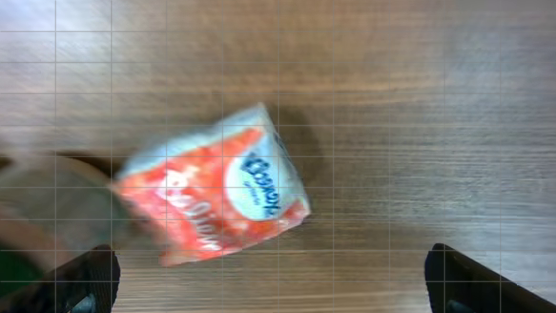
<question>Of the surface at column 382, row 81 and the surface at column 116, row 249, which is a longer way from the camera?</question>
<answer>The surface at column 116, row 249.</answer>
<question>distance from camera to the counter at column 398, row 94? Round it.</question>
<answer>Approx. 6 inches.</answer>
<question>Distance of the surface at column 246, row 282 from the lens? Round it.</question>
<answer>Approx. 7 inches.</answer>
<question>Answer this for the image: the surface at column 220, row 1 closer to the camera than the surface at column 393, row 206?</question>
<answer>Yes.</answer>
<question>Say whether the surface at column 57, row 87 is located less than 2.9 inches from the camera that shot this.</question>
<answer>No.</answer>
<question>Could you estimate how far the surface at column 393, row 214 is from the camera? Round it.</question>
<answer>Approx. 7 inches.</answer>
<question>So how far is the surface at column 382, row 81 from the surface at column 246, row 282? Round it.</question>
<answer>Approx. 5 inches.</answer>
